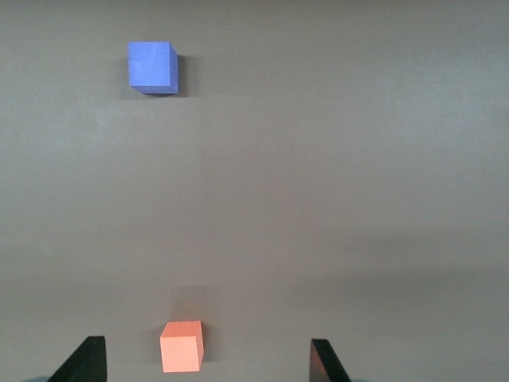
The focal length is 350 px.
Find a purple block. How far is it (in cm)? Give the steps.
Position in the image: (152, 68)
Edges: (128, 68), (178, 68)
Span in pixels = 178 - 128 = 50 px
Actual span ≈ 7.3 cm
Distance = focal length · actual span / span in pixels = 350 · 7.3 / 50 = 51.1 cm
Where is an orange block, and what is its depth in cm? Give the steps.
Position in the image: (182, 347)
Edges: (181, 321), (181, 372)
Span in pixels = 372 - 321 = 51 px
Actual span ≈ 8.2 cm
Distance = focal length · actual span / span in pixels = 350 · 8.2 / 51 = 56.3 cm
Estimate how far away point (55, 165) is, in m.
0.587
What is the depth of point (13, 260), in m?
0.615
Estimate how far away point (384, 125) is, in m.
0.562
